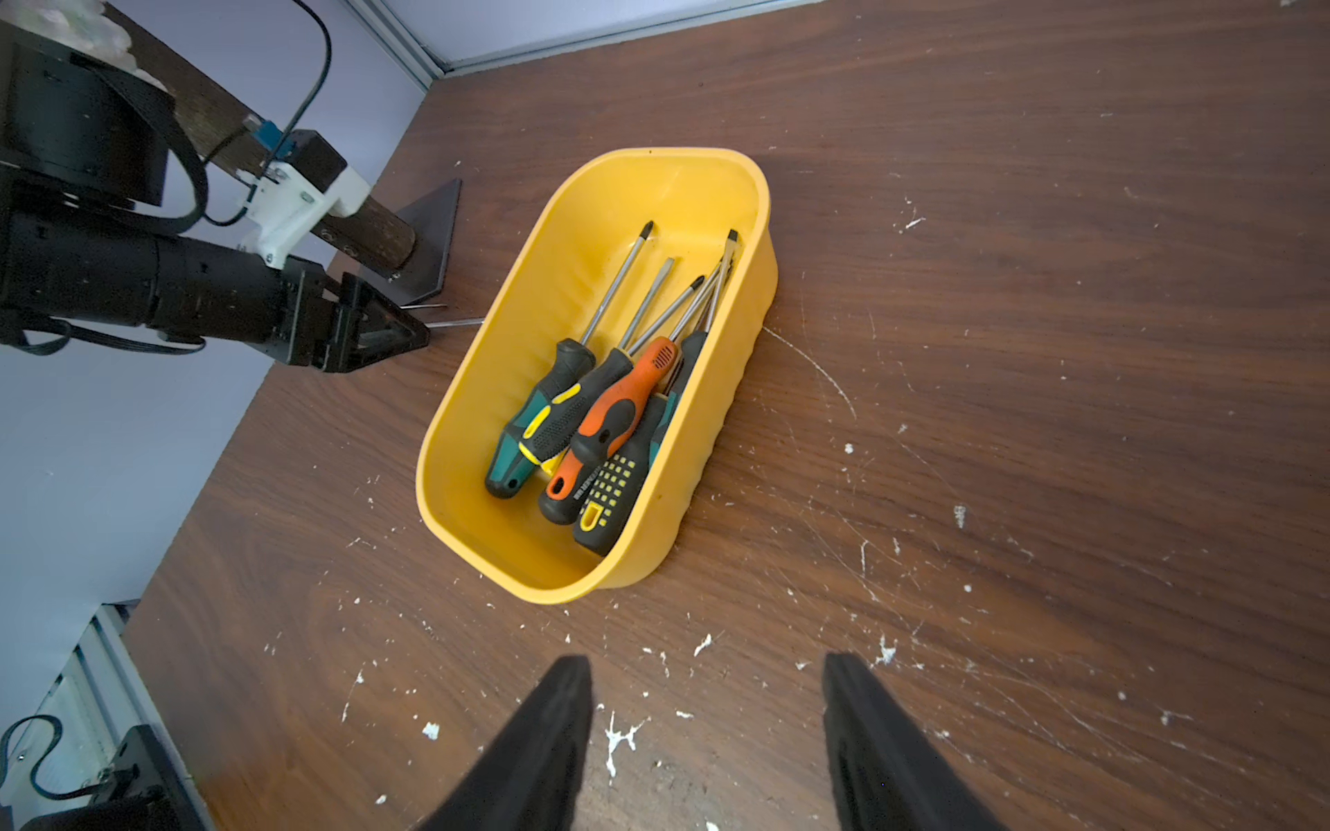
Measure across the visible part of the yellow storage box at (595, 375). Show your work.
True span ≈ 25.1 cm
Endpoints: (507, 589), (691, 148)
Apparent span = √((691 - 507)² + (589 - 148)²) = 478 px
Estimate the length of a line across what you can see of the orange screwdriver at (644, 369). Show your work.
True span ≈ 18.1 cm
Endpoints: (548, 518), (703, 278)
Apparent span = √((703 - 548)² + (518 - 278)²) = 286 px
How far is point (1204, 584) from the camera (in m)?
0.178
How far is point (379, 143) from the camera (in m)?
0.639
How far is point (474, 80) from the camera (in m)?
0.629
